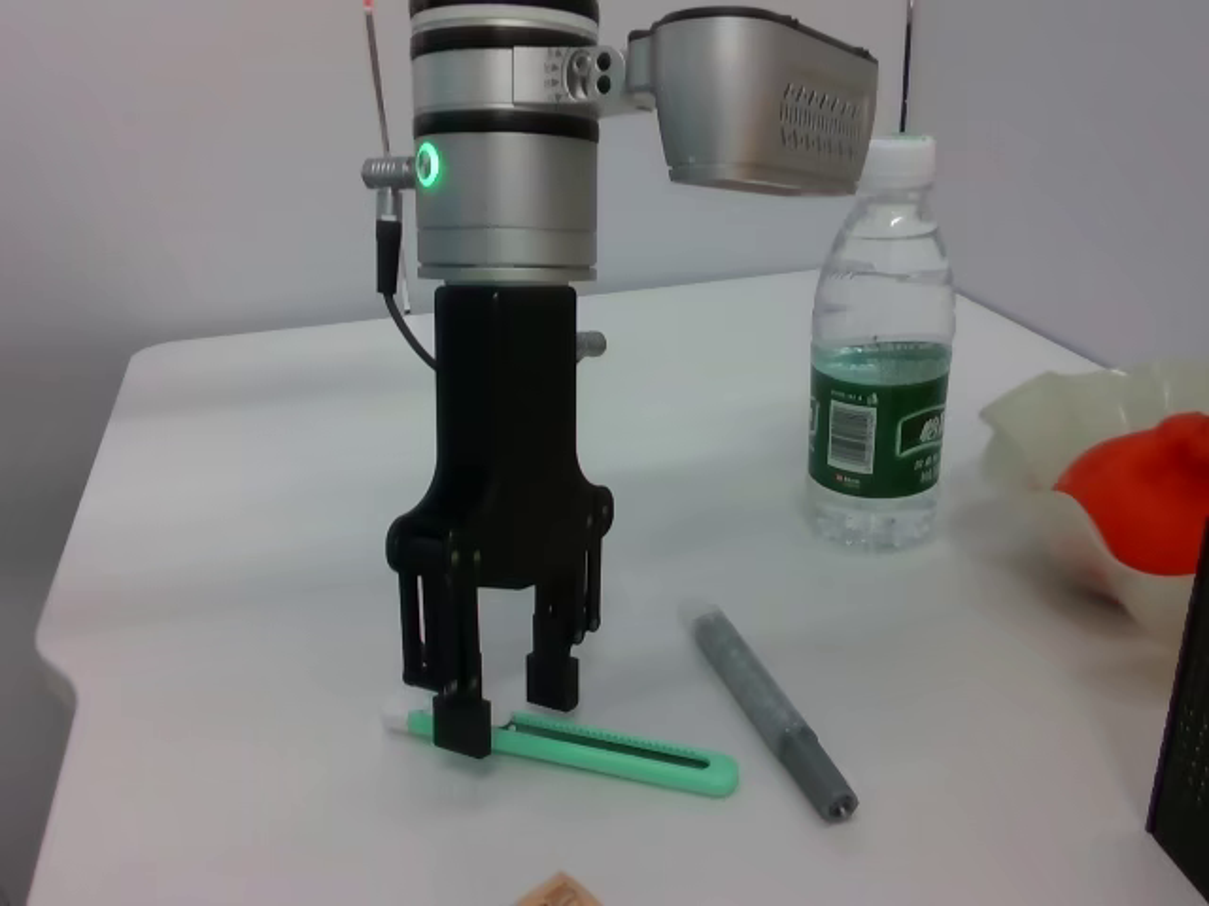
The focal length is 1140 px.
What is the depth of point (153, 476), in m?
0.62
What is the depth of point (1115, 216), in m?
0.69
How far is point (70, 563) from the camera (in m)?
0.54
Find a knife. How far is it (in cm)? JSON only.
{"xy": [624, 761], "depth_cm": 38.4}
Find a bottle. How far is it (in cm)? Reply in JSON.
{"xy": [883, 361], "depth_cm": 48.5}
